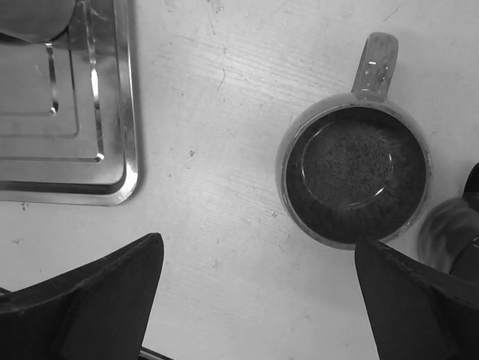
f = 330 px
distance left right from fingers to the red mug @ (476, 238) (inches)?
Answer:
Right: 5.1 inches
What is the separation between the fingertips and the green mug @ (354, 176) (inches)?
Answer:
5.8 inches
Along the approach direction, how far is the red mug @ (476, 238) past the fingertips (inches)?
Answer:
1.0 inches
